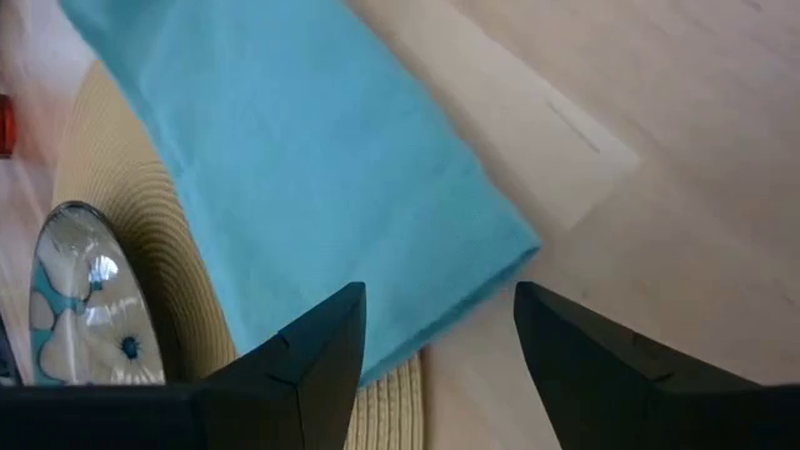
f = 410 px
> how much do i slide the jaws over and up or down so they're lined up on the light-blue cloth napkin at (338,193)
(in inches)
left by 1.3 in; up by 0.6 in
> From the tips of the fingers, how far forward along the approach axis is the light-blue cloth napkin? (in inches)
about 1.8 in
